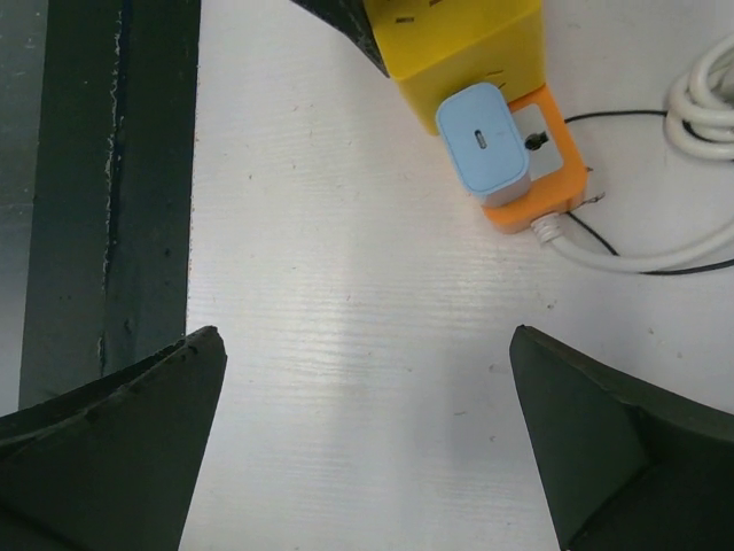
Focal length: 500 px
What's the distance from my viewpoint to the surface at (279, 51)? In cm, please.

30.3 cm

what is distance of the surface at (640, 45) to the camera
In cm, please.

24.7 cm

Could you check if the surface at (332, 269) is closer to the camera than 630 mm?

Yes

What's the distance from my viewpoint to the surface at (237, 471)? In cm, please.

28.7 cm

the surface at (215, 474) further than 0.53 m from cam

No

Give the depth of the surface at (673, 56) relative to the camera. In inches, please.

9.6 in

